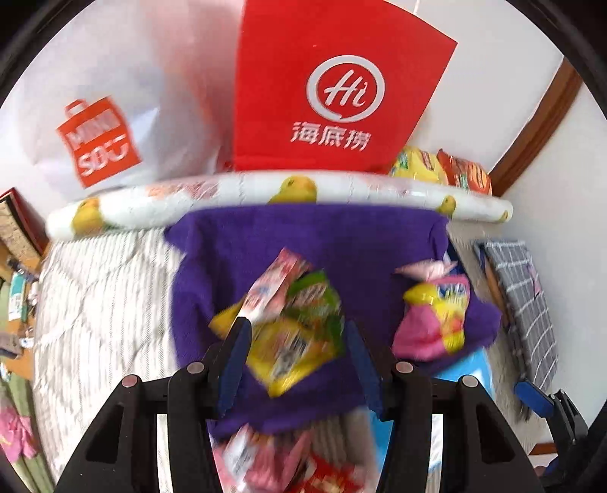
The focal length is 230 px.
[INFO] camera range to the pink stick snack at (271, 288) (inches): 7
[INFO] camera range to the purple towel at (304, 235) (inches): 10
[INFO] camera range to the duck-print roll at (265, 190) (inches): 9
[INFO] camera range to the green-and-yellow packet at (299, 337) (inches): 6
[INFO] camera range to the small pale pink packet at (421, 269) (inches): 9
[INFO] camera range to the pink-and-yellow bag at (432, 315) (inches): 8
